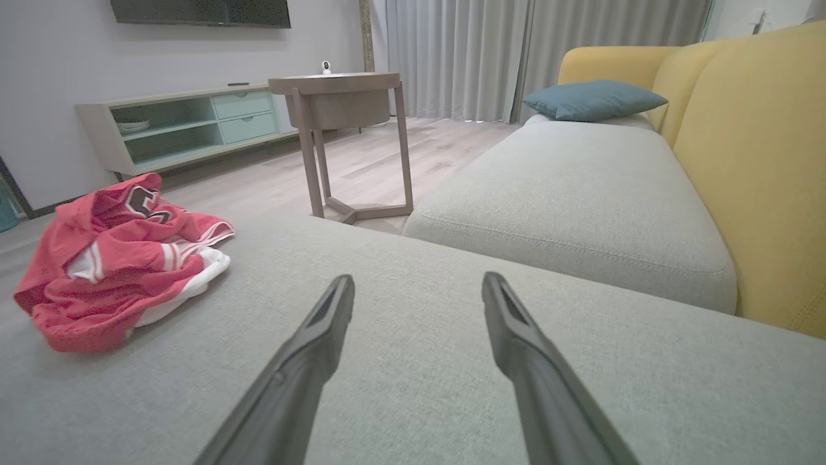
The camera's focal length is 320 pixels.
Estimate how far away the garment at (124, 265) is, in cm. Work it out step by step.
Real size ≈ 14.9 cm
Edge pixels: (81, 197), (159, 319)
Size in the image = √((159 − 81)² + (319 − 197)²) = 145 px
Distance from the camera = focal length × real size / size in the image = 320 × 14.9 / 145 = 32.9 cm
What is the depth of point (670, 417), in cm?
20.4
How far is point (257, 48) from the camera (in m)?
2.406
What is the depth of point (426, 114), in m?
3.889
